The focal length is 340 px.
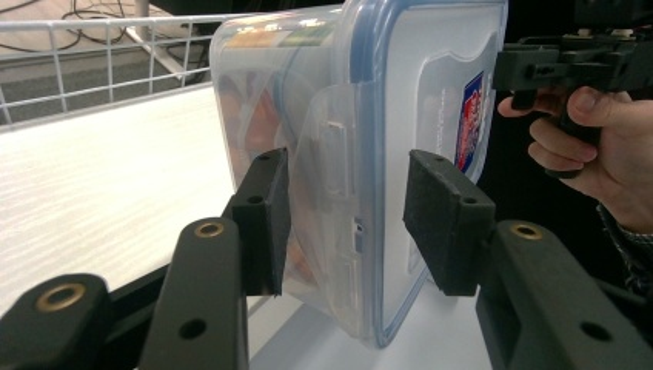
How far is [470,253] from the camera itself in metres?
0.085

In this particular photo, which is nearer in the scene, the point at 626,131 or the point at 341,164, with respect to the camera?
the point at 341,164

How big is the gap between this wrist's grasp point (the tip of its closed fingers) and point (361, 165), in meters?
0.009

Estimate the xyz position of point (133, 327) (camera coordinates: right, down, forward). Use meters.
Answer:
(-0.038, 0.028, 0.064)

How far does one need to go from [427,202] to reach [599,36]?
230mm

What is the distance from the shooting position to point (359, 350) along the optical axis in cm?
37.1

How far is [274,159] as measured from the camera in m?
0.109

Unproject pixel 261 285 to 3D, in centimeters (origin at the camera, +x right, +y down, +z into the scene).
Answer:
(-1.7, 2.6, 8.7)

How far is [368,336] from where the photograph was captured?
0.490ft

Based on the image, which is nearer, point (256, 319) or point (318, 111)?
point (318, 111)

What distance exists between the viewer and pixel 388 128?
0.406 ft

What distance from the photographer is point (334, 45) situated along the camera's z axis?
0.099 meters

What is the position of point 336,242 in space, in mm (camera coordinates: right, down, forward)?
(4, 23, 136)

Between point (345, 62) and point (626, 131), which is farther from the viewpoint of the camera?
point (626, 131)

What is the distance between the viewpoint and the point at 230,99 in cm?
16.2

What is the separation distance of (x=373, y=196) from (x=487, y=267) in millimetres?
43

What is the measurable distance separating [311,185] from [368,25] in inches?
2.48

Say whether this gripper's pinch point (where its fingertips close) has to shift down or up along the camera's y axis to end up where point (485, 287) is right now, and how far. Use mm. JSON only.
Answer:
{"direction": "down", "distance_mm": 23}

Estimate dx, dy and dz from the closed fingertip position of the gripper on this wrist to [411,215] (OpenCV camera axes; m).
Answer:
(0.019, 0.008, 0.002)

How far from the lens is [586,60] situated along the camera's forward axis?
0.672 feet

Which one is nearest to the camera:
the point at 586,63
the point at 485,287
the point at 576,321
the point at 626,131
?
the point at 576,321

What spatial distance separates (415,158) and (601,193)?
249 millimetres

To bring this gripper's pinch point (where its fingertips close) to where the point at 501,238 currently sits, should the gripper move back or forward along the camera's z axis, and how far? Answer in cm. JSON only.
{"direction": "back", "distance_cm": 3.7}

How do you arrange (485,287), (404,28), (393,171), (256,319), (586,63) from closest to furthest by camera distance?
(485,287) → (404,28) → (393,171) → (586,63) → (256,319)

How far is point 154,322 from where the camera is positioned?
0.052 m

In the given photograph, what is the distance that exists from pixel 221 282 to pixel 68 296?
0.028 meters
